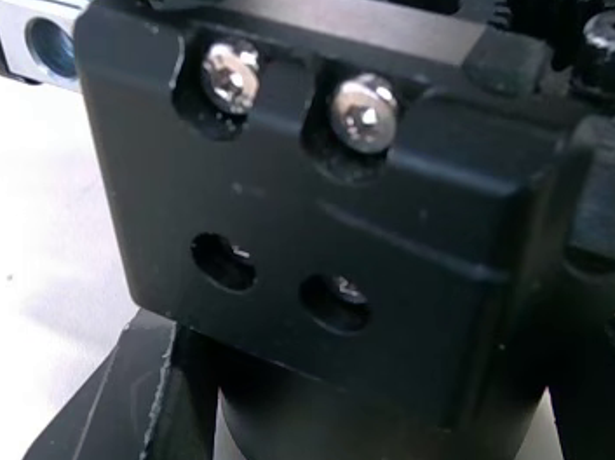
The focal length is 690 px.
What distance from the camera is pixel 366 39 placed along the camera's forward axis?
55mm

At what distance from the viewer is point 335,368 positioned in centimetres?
6.4

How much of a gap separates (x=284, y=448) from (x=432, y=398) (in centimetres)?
2.9

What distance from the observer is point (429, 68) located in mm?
53

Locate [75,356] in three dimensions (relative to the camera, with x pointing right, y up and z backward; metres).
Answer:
(-0.037, -0.020, -0.109)

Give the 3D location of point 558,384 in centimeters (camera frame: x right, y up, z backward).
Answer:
(3.0, -1.9, -8.1)

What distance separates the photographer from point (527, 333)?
0.06 metres

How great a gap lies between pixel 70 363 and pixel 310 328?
2.40 inches

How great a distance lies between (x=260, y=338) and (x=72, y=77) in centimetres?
3.5

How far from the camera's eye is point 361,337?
0.06m

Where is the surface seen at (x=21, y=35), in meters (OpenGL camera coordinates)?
(-0.030, 0.021, -0.074)

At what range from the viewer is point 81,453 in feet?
0.20

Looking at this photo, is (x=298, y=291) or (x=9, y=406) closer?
(x=298, y=291)

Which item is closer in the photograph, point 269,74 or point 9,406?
point 269,74

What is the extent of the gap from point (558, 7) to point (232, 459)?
7.0cm

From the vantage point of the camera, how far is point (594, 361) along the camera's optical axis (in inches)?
2.84

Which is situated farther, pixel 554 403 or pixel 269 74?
pixel 554 403

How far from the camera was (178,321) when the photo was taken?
0.226 ft

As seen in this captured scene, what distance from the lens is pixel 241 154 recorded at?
57 mm
